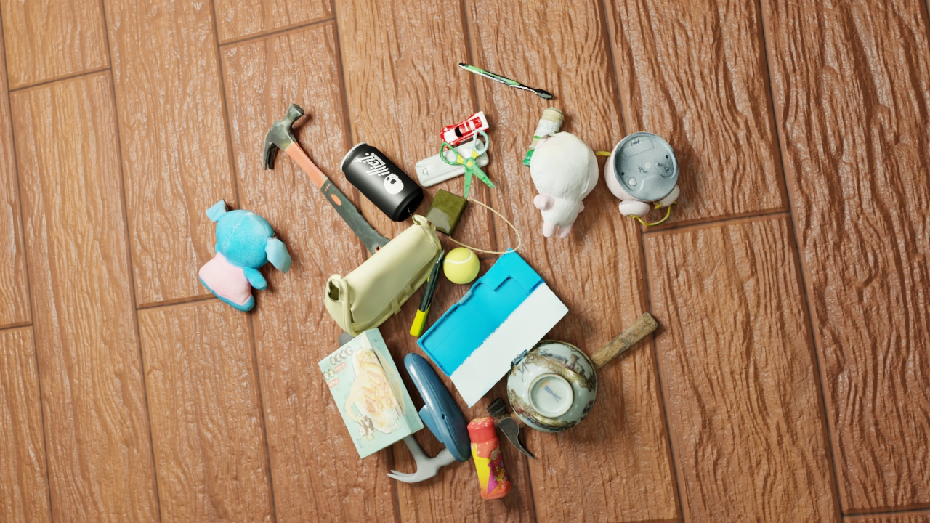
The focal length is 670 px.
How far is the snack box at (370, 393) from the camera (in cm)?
118.4
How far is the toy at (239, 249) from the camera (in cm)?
127.0
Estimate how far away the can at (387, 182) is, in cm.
121.5
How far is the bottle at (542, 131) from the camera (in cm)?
117.9
